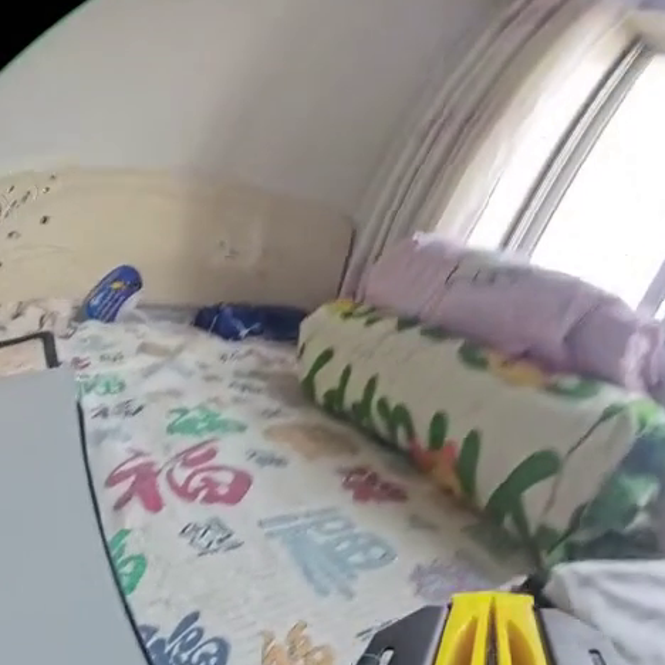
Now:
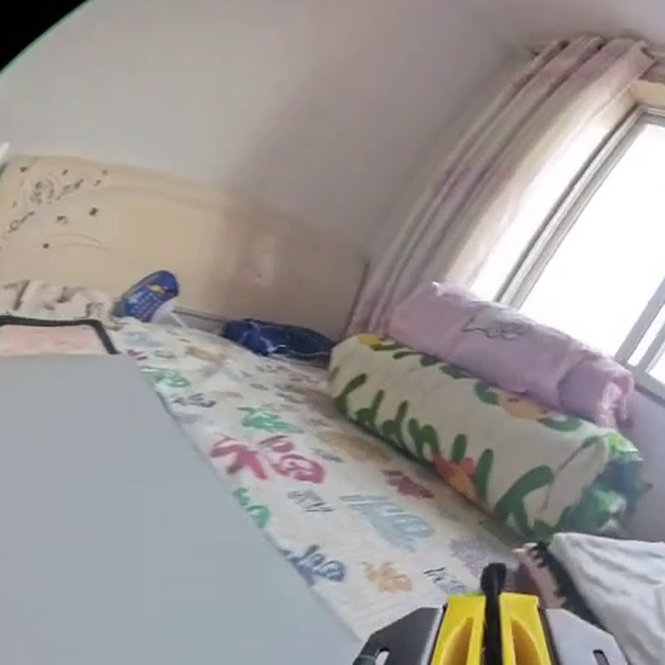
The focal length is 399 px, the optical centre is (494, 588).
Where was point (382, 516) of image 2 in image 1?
[316, 543]
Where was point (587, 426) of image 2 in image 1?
[608, 392]
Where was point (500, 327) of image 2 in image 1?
[491, 273]
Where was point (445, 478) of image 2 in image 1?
[425, 470]
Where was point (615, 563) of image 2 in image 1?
[650, 606]
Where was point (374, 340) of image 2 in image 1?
[346, 307]
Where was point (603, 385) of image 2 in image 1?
[625, 338]
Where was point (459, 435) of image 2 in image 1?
[438, 414]
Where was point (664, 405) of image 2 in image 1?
out of view
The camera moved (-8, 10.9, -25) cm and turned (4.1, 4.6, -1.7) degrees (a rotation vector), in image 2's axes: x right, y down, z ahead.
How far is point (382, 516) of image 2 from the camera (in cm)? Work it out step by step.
Match in image 1: (316, 543)
Lens distortion: too large to triangulate
Estimated depth ≈ 80.3 cm
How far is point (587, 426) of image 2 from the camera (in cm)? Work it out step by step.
Match in image 1: (608, 392)
Lens distortion: too large to triangulate
Estimated depth ≈ 103.5 cm
